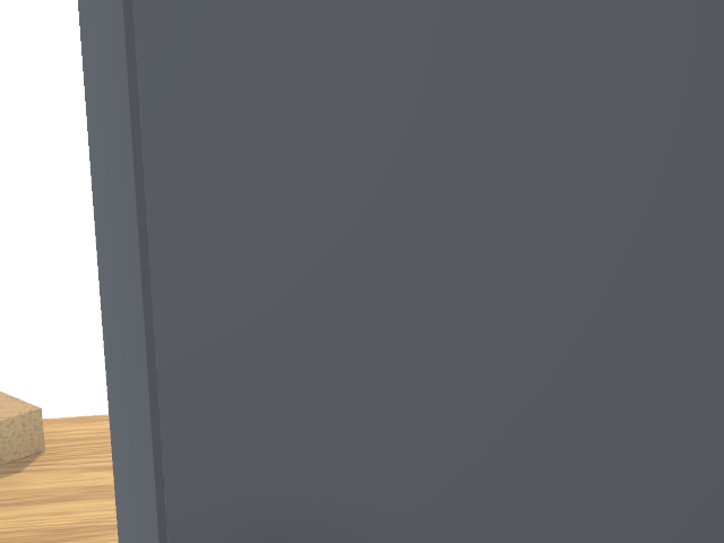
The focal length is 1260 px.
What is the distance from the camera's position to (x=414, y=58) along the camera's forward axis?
1.293 ft

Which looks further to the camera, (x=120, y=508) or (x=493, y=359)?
(x=120, y=508)

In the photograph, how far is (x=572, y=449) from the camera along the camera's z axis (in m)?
0.441

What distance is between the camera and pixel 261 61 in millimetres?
382

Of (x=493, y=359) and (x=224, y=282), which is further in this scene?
(x=493, y=359)

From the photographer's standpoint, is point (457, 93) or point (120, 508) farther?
point (120, 508)

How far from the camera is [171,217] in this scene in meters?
0.386

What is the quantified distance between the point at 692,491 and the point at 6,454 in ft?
2.266

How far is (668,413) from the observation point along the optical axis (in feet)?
1.469

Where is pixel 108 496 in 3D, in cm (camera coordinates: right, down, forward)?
(-19.1, 16.9, 94.9)

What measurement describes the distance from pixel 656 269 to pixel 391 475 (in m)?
0.115

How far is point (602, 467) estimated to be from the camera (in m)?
0.446

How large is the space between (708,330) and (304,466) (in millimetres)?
150

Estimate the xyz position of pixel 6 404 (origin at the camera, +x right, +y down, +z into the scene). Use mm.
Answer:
(-294, 110, 1040)

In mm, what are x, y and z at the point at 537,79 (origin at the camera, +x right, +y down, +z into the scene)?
(57, -62, 406)

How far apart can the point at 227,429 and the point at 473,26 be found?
15.0 cm

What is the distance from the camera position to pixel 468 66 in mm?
399

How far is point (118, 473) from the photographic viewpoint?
65.5cm

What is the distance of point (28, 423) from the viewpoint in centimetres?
102.4

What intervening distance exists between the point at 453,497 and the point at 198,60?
6.75 inches

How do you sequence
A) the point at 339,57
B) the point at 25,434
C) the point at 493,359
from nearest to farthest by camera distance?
the point at 339,57
the point at 493,359
the point at 25,434

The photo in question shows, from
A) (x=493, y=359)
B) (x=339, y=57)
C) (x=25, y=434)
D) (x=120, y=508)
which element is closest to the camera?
(x=339, y=57)

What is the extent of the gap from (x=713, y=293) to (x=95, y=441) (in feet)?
2.362
